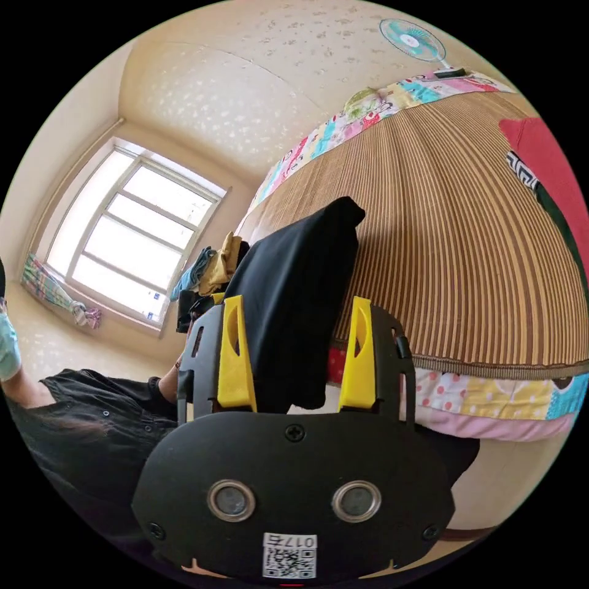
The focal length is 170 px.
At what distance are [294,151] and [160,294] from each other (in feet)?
7.19

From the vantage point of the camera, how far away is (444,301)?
170mm

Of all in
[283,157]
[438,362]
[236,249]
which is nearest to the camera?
[438,362]

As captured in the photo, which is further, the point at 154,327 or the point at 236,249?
the point at 154,327

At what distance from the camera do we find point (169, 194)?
168.5 cm

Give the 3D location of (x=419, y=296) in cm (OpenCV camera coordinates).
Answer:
(17.6, -0.5, 19.9)

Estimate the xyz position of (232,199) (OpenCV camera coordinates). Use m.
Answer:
(-0.828, -1.385, 2.018)

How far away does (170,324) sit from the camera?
1719 mm

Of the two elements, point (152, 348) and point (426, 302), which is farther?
point (152, 348)

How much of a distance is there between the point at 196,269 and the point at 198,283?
3.68 inches

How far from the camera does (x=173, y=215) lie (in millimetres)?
1750

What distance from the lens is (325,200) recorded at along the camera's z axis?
51.0 cm

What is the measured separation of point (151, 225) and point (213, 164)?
1186 millimetres

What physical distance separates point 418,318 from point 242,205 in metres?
2.48

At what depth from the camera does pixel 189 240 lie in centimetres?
190.0

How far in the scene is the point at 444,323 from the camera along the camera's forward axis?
0.530ft

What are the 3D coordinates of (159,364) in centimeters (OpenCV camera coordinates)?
(-161.8, 77.4, 159.4)

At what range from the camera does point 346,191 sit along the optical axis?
0.45 metres

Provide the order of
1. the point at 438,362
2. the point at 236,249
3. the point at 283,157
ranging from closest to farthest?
the point at 438,362 < the point at 236,249 < the point at 283,157

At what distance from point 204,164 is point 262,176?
33.84 inches

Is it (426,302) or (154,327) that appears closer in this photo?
(426,302)

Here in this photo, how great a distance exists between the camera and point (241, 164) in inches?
70.68

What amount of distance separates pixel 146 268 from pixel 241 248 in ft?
5.56
